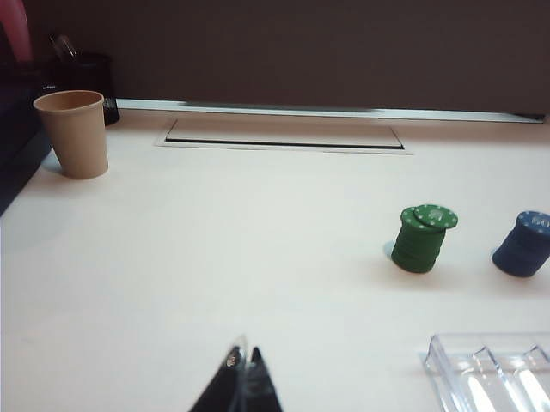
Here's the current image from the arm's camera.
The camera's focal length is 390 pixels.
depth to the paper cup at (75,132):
0.455 metres
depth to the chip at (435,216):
0.354 metres
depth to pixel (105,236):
0.398 metres
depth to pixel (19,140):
0.461 metres
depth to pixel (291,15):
0.616 metres
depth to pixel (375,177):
0.529 metres
